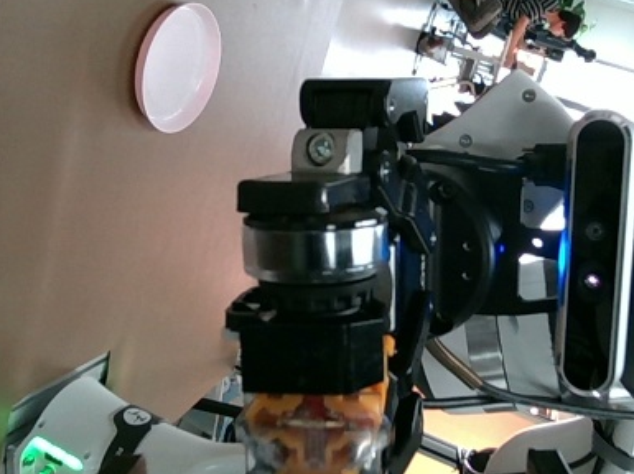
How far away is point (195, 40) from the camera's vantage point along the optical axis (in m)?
0.923

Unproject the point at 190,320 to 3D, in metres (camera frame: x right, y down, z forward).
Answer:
(-0.245, 0.162, 1.287)

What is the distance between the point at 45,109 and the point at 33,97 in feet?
0.075

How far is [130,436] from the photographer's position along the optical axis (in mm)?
898

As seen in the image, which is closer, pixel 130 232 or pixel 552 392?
pixel 552 392

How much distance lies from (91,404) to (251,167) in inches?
21.77

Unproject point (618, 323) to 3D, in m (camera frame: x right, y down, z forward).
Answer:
(0.114, 0.033, 0.231)

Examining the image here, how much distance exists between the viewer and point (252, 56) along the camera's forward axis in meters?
1.133

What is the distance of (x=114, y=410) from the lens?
0.932m

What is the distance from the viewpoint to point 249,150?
1.260 m

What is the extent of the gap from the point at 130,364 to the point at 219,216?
312mm

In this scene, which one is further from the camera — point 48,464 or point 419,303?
point 48,464

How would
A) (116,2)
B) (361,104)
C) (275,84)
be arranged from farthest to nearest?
1. (275,84)
2. (116,2)
3. (361,104)

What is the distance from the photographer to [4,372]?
0.826 meters

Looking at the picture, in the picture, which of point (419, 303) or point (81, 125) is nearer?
point (419, 303)

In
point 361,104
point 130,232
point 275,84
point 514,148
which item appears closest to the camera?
point 361,104

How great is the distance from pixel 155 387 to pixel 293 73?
679mm

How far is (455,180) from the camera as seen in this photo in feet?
0.871

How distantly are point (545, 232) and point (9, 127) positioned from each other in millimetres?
606

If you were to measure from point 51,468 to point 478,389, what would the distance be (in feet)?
2.569

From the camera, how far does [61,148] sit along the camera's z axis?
77.3cm

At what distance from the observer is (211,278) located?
1312mm

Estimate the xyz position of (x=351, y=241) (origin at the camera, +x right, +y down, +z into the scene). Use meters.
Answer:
(0.012, 0.001, 0.211)
